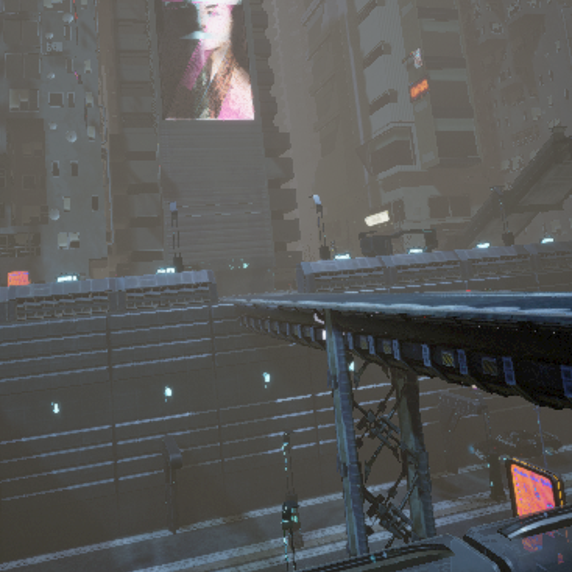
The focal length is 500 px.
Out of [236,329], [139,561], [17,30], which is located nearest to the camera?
[139,561]

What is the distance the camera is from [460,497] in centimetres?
3149

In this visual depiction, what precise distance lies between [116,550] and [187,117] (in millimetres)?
47841

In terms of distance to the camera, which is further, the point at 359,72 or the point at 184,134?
the point at 359,72

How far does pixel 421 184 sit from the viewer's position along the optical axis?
6049cm

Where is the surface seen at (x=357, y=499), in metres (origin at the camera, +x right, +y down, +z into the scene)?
(2.24, 6.95, 18.16)

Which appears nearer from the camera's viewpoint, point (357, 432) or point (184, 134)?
point (357, 432)

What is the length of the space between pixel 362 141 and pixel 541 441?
140 feet

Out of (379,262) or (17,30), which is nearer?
(379,262)

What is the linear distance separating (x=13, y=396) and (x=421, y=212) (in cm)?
4628

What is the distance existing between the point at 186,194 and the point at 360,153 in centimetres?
3263

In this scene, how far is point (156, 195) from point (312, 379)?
2150 cm

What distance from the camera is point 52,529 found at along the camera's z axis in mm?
27147

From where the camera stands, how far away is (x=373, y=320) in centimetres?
1526

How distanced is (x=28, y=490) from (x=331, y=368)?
18.7 meters

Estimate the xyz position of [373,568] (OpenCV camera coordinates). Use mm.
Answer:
(2226, 7486, 15057)

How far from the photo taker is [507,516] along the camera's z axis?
95.5ft

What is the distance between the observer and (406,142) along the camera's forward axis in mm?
58867

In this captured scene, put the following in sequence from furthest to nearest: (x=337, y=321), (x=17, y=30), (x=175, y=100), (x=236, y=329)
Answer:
(x=175, y=100), (x=17, y=30), (x=236, y=329), (x=337, y=321)

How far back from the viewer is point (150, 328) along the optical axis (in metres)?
28.9

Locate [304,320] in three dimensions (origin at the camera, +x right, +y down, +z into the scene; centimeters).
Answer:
(64, 124, 2051)

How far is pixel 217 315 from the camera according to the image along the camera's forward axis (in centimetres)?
3020

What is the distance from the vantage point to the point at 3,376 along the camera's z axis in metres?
26.0
